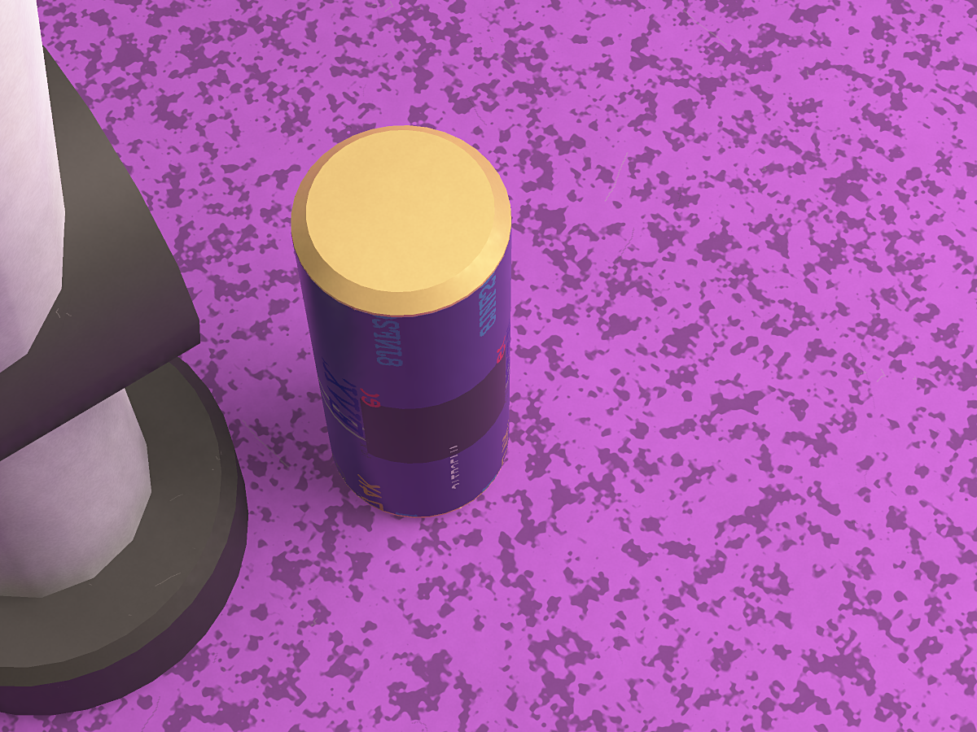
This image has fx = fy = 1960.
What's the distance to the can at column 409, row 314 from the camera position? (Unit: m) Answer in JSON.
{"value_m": 0.460}
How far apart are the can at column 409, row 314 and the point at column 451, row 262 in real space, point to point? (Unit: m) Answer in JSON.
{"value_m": 0.016}
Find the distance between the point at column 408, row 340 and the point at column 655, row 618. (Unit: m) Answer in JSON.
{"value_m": 0.138}
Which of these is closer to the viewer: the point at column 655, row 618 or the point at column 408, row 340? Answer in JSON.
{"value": "point at column 408, row 340"}
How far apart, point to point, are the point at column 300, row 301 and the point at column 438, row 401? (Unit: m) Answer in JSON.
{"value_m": 0.118}
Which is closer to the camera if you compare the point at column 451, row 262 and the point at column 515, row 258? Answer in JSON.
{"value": "point at column 451, row 262"}
